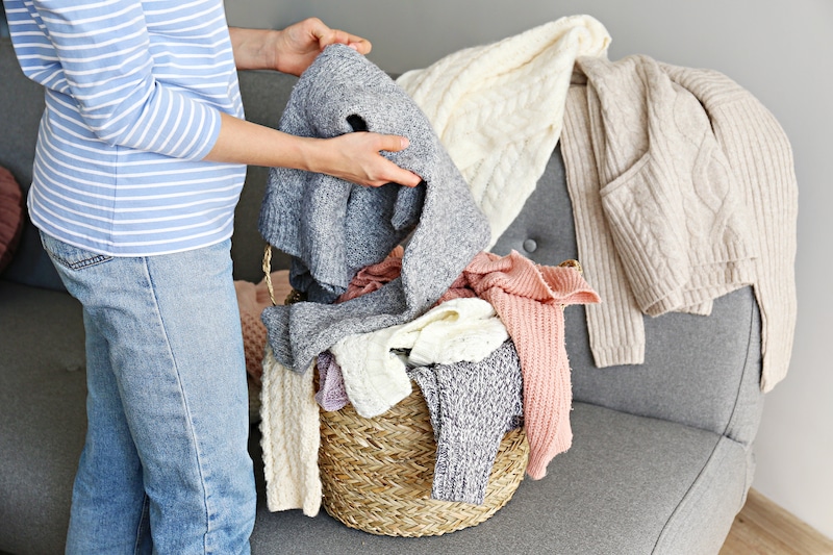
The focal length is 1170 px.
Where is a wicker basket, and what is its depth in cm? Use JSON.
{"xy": [398, 467], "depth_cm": 175.9}
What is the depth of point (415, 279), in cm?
173.5
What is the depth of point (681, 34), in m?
2.321
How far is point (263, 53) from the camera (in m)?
1.887
